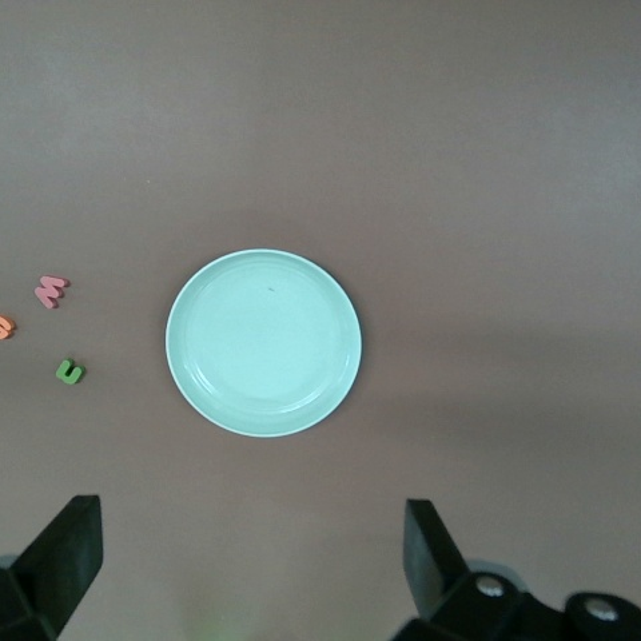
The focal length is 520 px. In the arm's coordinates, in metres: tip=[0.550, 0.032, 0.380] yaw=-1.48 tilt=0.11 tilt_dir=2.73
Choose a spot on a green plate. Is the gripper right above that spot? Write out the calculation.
Green plate: at (263, 327)
Spot straight below the gripper: (296, 304)
Gap right in the image ≈ -0.034 m
Gap up in the image ≈ -0.025 m
Image right, in the arm's axes = (cos(yaw), sin(yaw)) = (cos(-1.48), sin(-1.48)) = (0.091, -0.996)
Image up, in the arm's axes = (-sin(yaw), cos(yaw)) = (0.996, 0.091)
Move = gap right × image right + gap up × image up = -0.034 × (0.091, -0.996) + (-0.025) × (0.996, 0.091) = (-0.028, 0.032) m
New position = tip + move = (0.550, 0.032) + (-0.028, 0.032) = (0.522, 0.064) m
Length of the move = √((-0.028)² + 0.032²) = 0.043 m
Lined up (within 0.02 m)? 0.043 ≥ 0.02, so no
